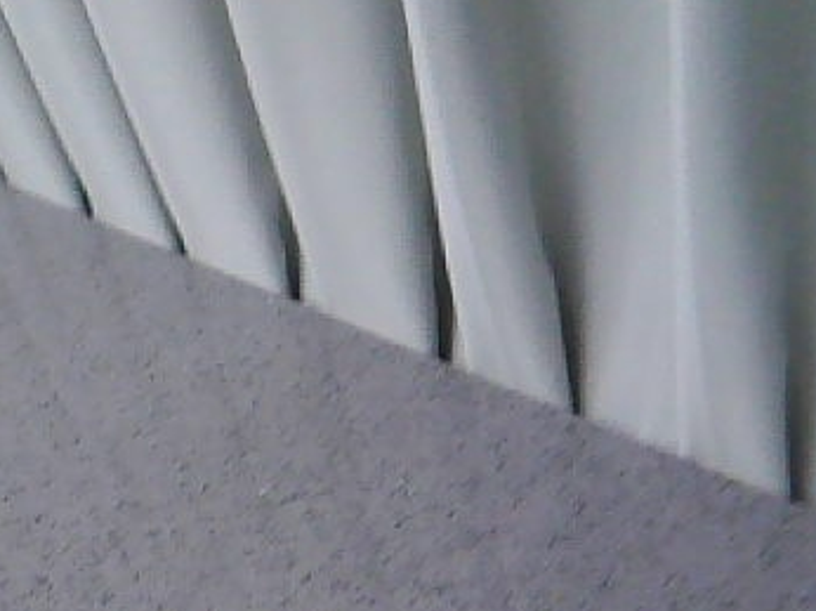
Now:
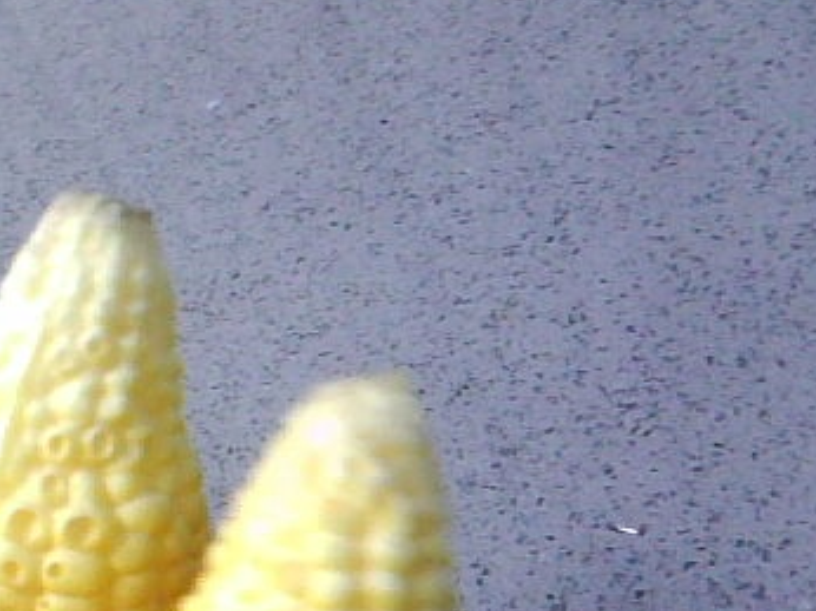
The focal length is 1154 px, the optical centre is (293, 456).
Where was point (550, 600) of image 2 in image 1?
out of view
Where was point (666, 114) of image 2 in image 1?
[604, 552]
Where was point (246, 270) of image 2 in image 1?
out of view
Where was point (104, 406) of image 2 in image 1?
out of view
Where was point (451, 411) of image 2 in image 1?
out of view
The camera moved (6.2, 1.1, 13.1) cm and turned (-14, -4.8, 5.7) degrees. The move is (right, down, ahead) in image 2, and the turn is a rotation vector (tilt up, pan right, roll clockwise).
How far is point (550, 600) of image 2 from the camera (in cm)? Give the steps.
In image 1: out of view, so can't triangulate
Estimated depth ≈ 29.3 cm
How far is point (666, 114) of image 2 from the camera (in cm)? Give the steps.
In image 1: (604, 552)
Lens distortion: small
Corrected for the turn = (604, 552) rotated by (14, 4.8, -5.7) degrees = (710, 229)
Shift in y = 229 − 114 = 115 px
Pixels from centre = 229 − 456 = -227 px
Depth = (focal length × move down − pixels from centre × move ahead) ÷ shift = (1154 × 1.1 − (-227) × 13.1) ÷ 115 = (1269.4 − (-2973.7)) ÷ 115 = 4243.1 ÷ 115 = 36.9 cm
